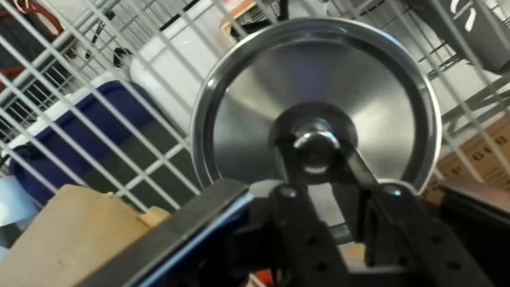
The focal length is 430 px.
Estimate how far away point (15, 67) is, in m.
0.921
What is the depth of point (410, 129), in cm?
19.3
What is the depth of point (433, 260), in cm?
9.0
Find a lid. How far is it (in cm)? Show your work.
Position in the image: (320, 70)
Edges: (197, 100), (438, 105)
Apparent size = √((438 - 197)² + (105 - 100)²) = 241 px
True size ≈ 10.6 cm
Distance from the camera = focal length · true size / apparent size = 430 · 10.6 / 241 = 18.9 cm
